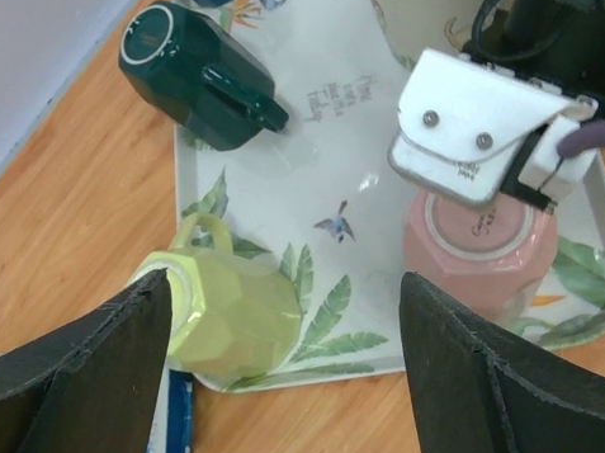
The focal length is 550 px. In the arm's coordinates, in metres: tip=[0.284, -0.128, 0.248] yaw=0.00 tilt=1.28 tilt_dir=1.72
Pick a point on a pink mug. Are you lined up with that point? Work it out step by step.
Pink mug: pixel (481, 242)
Going straight down, the gripper lands at: (453, 365)
Error right in the picture ≈ 0.039 m
Error up in the picture ≈ 0.043 m
Picture right, in the arm's axes = (cos(yaw), sin(yaw)) = (cos(0.00), sin(0.00)) = (1.000, 0.000)
Picture up, in the arm's axes = (-sin(yaw), cos(yaw)) = (0.000, 1.000)
Move = error right × picture right + error up × picture up = 0.039 × (1.000, 0.000) + 0.043 × (0.000, 1.000) = (0.039, 0.043) m
New position = tip + move = (0.284, -0.128) + (0.039, 0.043) = (0.323, -0.085) m
Distance to move = √(0.039² + 0.043²) = 0.058 m
Lined up (within 0.02 m)? 0.058 ≥ 0.02, so no
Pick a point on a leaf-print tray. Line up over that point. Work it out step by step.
Leaf-print tray: pixel (312, 164)
Going straight down, the gripper lands at: (453, 365)
Error right in the picture ≈ -0.090 m
Error up in the picture ≈ 0.154 m
Picture right, in the arm's axes = (cos(yaw), sin(yaw)) = (cos(0.00), sin(0.00)) = (1.000, 0.000)
Picture up, in the arm's axes = (-sin(yaw), cos(yaw)) = (0.000, 1.000)
Move = error right × picture right + error up × picture up = -0.090 × (1.000, 0.000) + 0.154 × (0.000, 1.000) = (-0.090, 0.154) m
New position = tip + move = (0.284, -0.128) + (-0.090, 0.154) = (0.194, 0.026) m
Distance to move = √((-0.090)² + 0.154²) = 0.178 m
Lined up before the move (within 0.02 m)? 0.178 ≥ 0.02, so no
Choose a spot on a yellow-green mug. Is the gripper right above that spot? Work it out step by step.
Yellow-green mug: pixel (230, 316)
Going straight down, the gripper lands at: (453, 365)
Error right in the picture ≈ -0.107 m
Error up in the picture ≈ 0.023 m
Picture right, in the arm's axes = (cos(yaw), sin(yaw)) = (cos(0.00), sin(0.00)) = (1.000, 0.000)
Picture up, in the arm's axes = (-sin(yaw), cos(yaw)) = (0.000, 1.000)
Move = error right × picture right + error up × picture up = -0.107 × (1.000, 0.000) + 0.023 × (0.000, 1.000) = (-0.107, 0.023) m
New position = tip + move = (0.284, -0.128) + (-0.107, 0.023) = (0.177, -0.105) m
Distance to move = √((-0.107)² + 0.023²) = 0.109 m
Lined up (within 0.02 m)? 0.109 ≥ 0.02, so no
